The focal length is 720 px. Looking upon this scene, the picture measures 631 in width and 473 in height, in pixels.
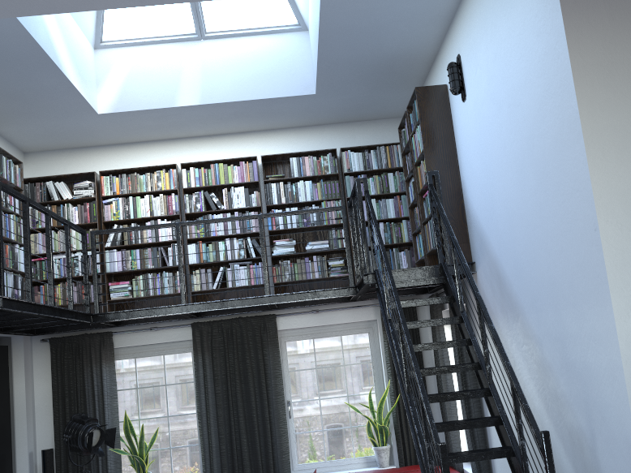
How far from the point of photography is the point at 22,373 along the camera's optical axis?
7.67m

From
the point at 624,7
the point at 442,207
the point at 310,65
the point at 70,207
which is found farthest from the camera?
the point at 70,207

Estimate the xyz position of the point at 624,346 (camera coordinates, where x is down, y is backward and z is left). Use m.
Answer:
(0.53, -3.48, -1.51)

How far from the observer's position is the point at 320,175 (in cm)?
806

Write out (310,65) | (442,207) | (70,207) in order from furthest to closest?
1. (70,207)
2. (310,65)
3. (442,207)

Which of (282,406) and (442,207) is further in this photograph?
(282,406)

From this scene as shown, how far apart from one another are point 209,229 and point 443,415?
322 cm

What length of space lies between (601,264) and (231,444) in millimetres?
5192

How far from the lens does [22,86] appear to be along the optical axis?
6.46m

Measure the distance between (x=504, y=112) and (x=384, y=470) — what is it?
4260 mm

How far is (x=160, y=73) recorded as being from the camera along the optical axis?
741 centimetres

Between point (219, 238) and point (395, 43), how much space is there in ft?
9.92

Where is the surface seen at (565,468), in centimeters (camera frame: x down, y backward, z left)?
(143, -440, -154)

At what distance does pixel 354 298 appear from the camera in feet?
25.6

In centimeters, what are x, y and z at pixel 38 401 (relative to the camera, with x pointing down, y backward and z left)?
(179, -787, 301)

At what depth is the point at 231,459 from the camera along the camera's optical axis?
773cm

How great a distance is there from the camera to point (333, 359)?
8.14 meters

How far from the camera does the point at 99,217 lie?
7983mm

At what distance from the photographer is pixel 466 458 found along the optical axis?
4473 mm

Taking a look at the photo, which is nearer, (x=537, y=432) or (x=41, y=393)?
(x=537, y=432)

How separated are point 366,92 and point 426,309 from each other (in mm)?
2516

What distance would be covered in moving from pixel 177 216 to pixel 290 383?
89.0 inches

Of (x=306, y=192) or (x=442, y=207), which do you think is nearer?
(x=442, y=207)
